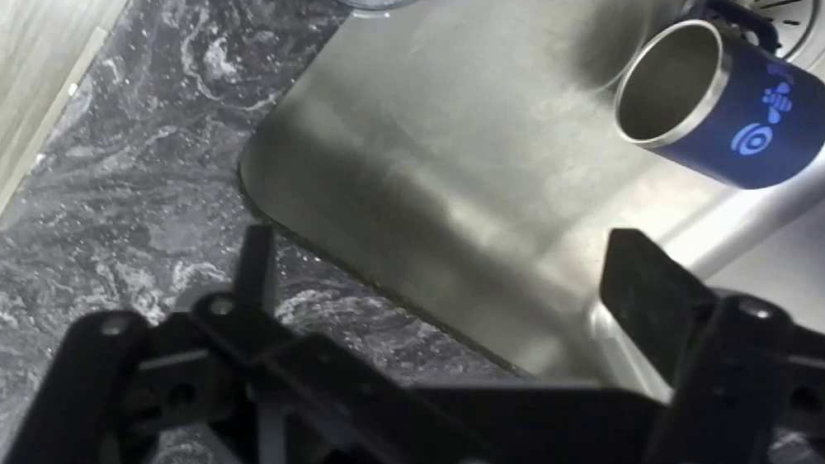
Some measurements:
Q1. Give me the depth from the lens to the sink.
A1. It's 49 cm away.

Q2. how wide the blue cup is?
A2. Close to 9 cm.

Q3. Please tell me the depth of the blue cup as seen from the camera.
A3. Maybe 39 cm.

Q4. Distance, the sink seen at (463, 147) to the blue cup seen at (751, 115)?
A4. ~19 cm

